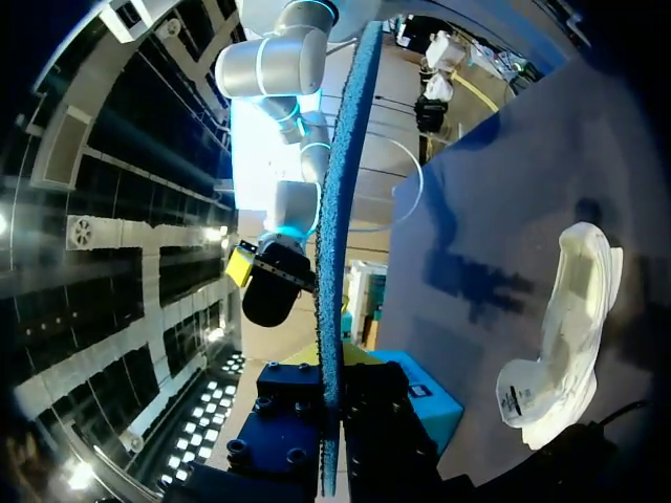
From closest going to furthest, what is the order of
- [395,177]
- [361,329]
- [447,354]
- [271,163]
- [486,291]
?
[486,291]
[447,354]
[271,163]
[361,329]
[395,177]

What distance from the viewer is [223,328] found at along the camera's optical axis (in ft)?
22.46

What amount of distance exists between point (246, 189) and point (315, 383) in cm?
181.6

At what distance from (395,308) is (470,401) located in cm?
52.5

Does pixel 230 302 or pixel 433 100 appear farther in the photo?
pixel 230 302

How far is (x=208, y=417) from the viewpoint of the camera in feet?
13.46

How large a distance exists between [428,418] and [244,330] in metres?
2.53

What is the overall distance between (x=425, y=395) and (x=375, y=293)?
59.50 inches

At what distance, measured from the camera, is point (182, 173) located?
4329 millimetres

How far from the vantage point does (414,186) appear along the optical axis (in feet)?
2.51

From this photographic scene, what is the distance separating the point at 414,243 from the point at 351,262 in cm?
139.3

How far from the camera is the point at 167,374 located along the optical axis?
4.04 meters

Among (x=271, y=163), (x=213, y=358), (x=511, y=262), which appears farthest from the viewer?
(x=213, y=358)

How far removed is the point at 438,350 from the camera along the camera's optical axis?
1.625 feet

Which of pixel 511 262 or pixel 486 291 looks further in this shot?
pixel 486 291

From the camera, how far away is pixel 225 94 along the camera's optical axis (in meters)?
0.28

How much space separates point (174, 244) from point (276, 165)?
4673 mm

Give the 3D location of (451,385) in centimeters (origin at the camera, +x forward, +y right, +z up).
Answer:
(40.3, 27.8, -30.1)

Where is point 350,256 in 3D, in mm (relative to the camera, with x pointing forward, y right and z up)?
(2238, 178, 7)

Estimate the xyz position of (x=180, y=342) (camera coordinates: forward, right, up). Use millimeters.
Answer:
(4782, -4237, -2373)

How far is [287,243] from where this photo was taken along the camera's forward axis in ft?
1.20

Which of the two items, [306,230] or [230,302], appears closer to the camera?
[306,230]

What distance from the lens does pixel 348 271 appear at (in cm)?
205.1
